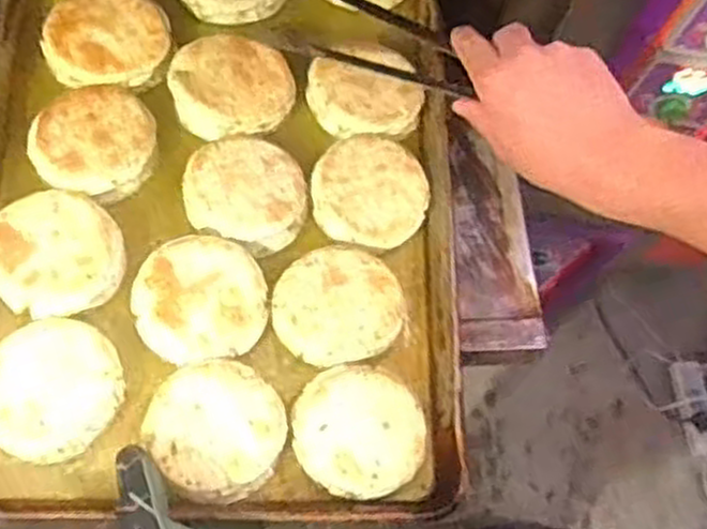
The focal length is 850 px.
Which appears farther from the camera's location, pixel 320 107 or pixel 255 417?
pixel 320 107

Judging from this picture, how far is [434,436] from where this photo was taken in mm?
679

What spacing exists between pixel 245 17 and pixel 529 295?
36.0 cm

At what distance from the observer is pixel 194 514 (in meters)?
0.617

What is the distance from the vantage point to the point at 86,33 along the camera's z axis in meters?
0.731

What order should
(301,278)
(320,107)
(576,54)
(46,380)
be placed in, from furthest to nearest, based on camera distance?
1. (320,107)
2. (301,278)
3. (46,380)
4. (576,54)

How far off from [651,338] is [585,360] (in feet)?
0.415

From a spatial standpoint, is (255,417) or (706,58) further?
(706,58)

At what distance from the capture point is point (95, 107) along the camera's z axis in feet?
2.332

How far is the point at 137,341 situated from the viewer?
68.4 centimetres

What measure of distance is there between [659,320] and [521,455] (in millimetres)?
353

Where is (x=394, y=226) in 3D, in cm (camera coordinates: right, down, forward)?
(3.5, -3.2, 71.8)

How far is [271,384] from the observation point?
0.687 m

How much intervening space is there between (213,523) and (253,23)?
431 millimetres

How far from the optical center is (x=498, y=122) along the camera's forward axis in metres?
0.565

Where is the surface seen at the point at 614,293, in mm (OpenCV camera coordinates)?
(486, 55, 1592)

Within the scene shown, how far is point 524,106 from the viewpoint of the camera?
54.5 centimetres

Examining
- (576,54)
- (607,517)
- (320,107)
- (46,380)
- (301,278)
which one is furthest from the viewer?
(607,517)

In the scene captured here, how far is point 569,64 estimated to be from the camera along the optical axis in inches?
21.16

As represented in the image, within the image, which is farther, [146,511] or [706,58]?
[706,58]

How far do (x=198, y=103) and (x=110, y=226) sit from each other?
13.5cm

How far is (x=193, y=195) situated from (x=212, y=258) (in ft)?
0.190

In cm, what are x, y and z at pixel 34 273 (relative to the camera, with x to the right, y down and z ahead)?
(-24.1, 0.7, 64.4)
